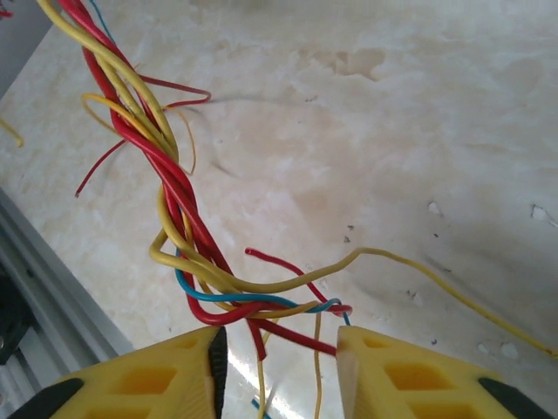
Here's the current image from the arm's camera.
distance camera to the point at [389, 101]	23.8 centimeters.
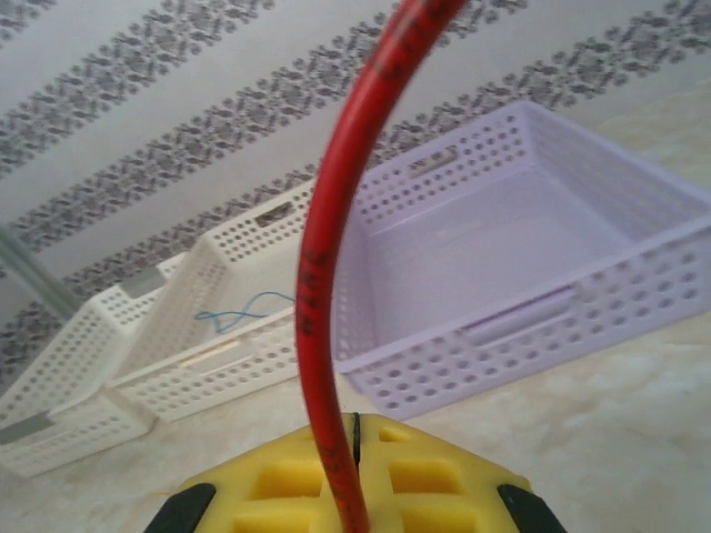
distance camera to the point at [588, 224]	40.6 centimeters.
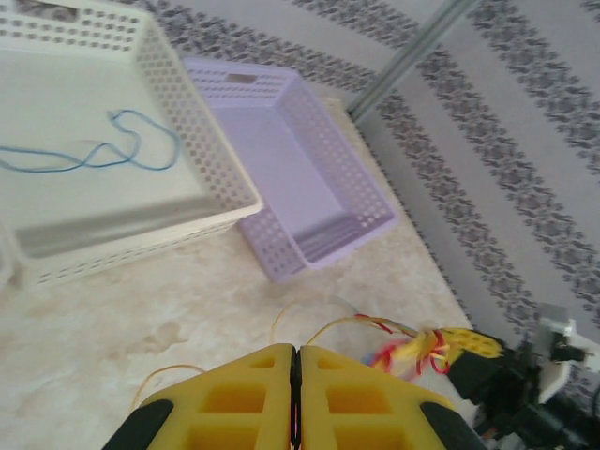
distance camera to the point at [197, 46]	59.8 centimeters.
